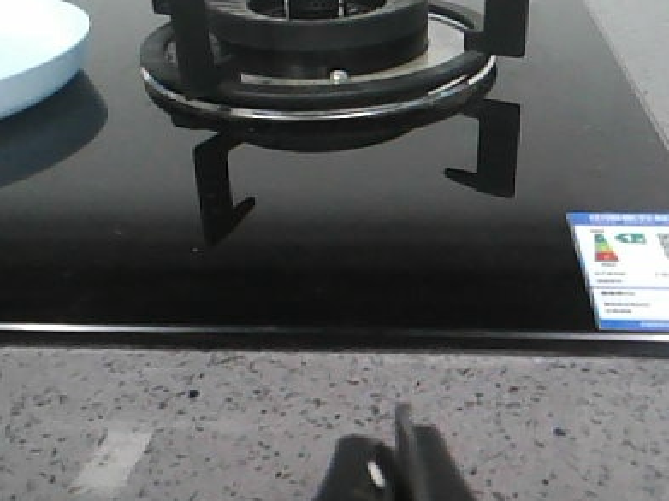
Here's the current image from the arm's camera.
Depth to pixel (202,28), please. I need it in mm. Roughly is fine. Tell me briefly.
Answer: Pixel (202,28) sits about 353 millimetres away.
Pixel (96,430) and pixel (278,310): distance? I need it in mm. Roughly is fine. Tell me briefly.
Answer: It comes to 59 millimetres.
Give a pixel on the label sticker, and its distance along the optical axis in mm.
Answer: (664,276), 243 millimetres
